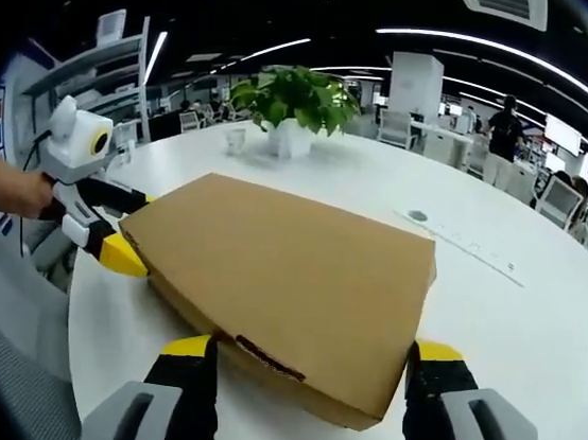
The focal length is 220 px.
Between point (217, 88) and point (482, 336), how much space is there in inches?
282.29

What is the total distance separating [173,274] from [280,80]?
558 mm

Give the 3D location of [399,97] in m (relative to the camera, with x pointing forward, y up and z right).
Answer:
(4.407, 3.037, 2.467)

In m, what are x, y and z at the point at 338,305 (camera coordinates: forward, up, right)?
(0.109, -0.045, 0.023)

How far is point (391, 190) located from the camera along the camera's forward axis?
0.488 meters

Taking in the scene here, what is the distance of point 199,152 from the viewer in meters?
0.828

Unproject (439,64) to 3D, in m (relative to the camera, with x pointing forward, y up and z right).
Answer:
(3.706, 4.032, 3.504)

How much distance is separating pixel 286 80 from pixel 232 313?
23.23 inches

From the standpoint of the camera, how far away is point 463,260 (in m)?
0.273

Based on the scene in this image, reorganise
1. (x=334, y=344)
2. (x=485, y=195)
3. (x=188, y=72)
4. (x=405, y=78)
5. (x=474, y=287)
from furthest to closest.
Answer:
(x=188, y=72), (x=405, y=78), (x=485, y=195), (x=474, y=287), (x=334, y=344)

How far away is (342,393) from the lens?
0.227 ft

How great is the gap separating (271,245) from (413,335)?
107 mm

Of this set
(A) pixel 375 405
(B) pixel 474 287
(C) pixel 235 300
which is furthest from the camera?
(B) pixel 474 287

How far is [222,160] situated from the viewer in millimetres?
685

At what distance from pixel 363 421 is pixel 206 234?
16.2cm

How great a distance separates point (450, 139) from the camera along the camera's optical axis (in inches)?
88.97

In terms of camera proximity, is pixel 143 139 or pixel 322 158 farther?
pixel 143 139

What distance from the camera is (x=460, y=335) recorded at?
16.9 centimetres

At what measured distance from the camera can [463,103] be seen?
4347 mm

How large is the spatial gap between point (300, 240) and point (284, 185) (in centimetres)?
34.8

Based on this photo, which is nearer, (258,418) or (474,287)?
(258,418)

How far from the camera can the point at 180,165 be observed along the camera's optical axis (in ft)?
2.216

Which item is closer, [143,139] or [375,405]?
[375,405]
